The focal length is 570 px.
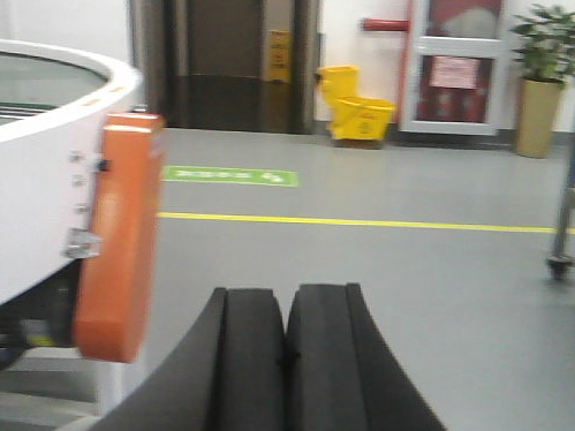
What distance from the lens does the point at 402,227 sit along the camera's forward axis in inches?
106.87

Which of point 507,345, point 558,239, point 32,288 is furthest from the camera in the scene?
point 558,239

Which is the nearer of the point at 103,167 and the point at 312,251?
the point at 103,167

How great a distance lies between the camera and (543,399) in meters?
1.622

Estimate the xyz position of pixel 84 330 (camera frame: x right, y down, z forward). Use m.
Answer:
(-0.333, 0.188, 0.950)

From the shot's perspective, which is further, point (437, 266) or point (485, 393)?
point (437, 266)

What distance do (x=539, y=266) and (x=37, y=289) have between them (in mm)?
2052

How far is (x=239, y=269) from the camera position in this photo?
224.1 centimetres

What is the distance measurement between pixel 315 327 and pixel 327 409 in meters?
0.018

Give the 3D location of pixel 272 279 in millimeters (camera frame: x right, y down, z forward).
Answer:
(-55, 242, 2169)

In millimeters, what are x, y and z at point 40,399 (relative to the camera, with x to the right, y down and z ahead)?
(-529, 393, 1252)

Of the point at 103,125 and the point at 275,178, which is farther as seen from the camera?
the point at 275,178

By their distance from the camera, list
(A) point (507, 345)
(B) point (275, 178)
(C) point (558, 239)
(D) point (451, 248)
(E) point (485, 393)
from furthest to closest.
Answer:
(B) point (275, 178), (D) point (451, 248), (C) point (558, 239), (A) point (507, 345), (E) point (485, 393)

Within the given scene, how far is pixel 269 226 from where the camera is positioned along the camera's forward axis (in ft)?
8.658

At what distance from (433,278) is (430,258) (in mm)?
182

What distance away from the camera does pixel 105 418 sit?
3.45 inches

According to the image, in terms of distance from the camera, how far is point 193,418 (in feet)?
0.277

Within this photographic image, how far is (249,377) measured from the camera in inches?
3.83

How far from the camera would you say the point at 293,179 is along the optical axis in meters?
3.300

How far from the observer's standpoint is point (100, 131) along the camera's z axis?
0.998 meters

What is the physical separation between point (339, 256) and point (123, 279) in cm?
150.6

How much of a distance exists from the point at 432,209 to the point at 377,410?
296.1 cm

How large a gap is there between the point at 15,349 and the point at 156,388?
105.4 cm
